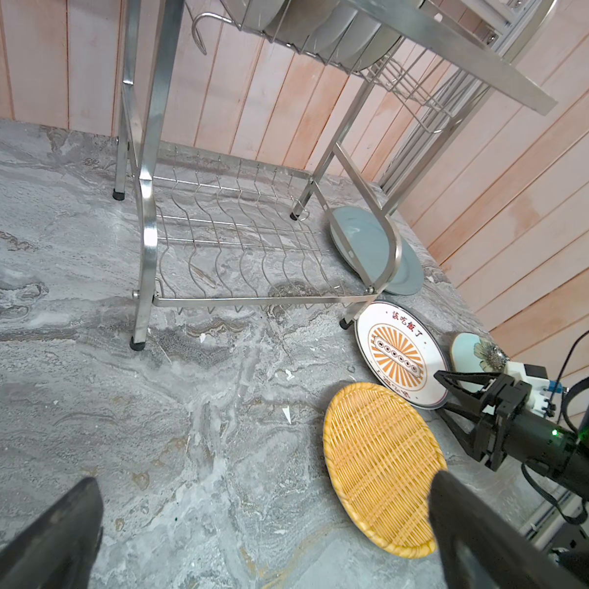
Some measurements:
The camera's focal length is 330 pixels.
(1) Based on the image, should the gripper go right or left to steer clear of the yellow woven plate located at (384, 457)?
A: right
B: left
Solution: B
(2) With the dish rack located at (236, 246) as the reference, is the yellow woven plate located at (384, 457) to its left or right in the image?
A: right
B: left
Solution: A
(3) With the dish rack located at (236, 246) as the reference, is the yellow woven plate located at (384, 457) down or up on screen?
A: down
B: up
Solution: A
